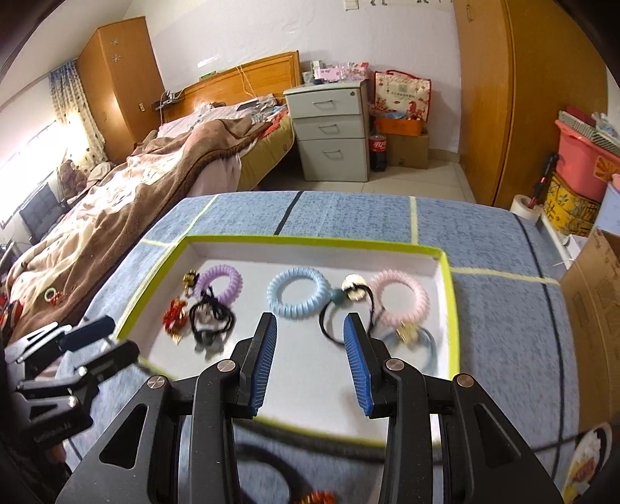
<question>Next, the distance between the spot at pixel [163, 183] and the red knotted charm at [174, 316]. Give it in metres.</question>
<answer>approx. 0.674 m</answer>
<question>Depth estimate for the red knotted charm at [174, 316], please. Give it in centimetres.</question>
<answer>approx. 19.9 cm</answer>
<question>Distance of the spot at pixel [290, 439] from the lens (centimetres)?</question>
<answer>approx. 12.7 cm</answer>
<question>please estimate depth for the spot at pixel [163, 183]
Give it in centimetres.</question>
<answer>approx. 67.2 cm</answer>
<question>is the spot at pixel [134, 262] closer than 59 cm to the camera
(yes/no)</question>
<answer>yes</answer>
